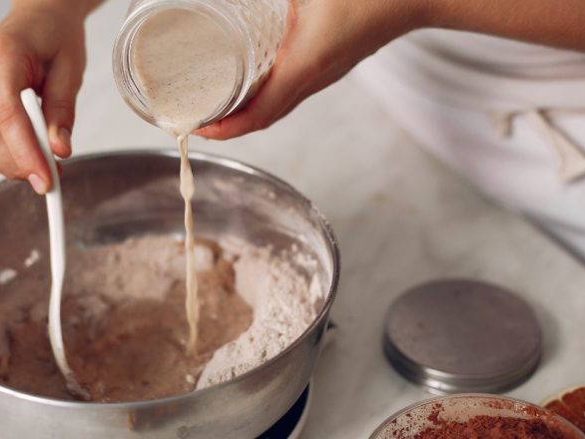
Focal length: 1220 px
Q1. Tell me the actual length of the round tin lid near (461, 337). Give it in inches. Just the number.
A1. 3.5

